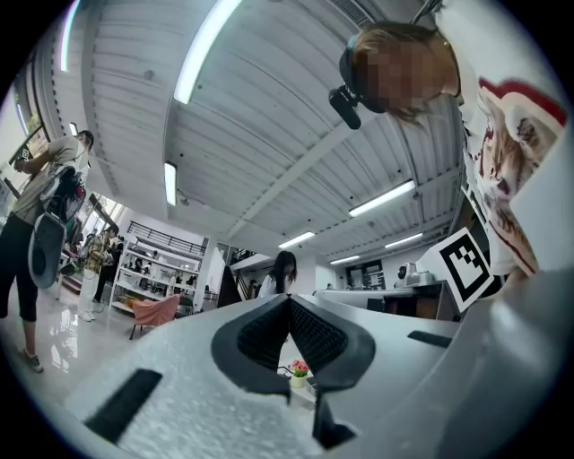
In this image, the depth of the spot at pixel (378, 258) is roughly 17.8 feet.
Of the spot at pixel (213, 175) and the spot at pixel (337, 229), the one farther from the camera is the spot at pixel (337, 229).
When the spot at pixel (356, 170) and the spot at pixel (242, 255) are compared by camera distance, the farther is the spot at pixel (242, 255).
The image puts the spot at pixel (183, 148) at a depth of 5.5 feet.
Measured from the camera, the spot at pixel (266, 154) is 6.3 feet away.
